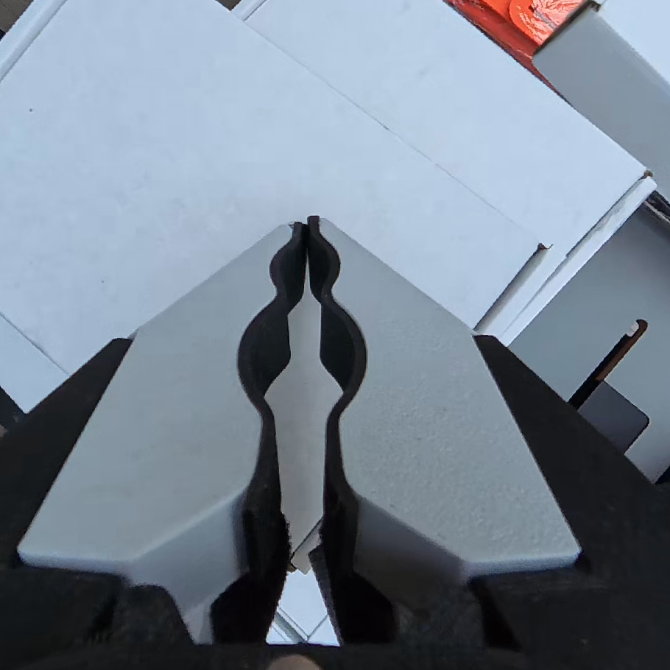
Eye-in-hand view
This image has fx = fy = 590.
1. Work out how far the spot at column 556, row 529 is from the camera's viewpoint. Give it in millimetres.
71 millimetres
2. Tell me the distance from the viewpoint to the spot at column 262, row 420. Give it in millimetres.
82 millimetres
3. Is the spot at column 300, row 439 farther from the camera than the spot at column 655, row 425?
No
4. Camera-to-spot at column 65, row 327 range, in millimetres?
154 millimetres
5. How far away from the viewer does the spot at column 486, row 263 sit, in millimetres?
151 millimetres
